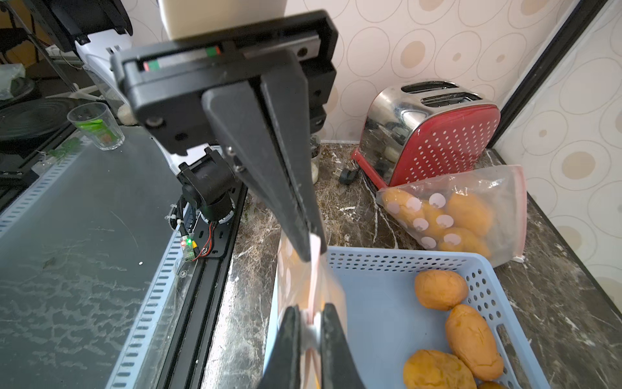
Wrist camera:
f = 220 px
1. What's the biggest dimension of the smoother tan potato located at (441, 289)? Answer in a sentence.
My estimate is 8.3cm.
2. Estimate depth: the smoother tan potato located at (441, 289). Tell me briefly.
34.7cm, roughly.
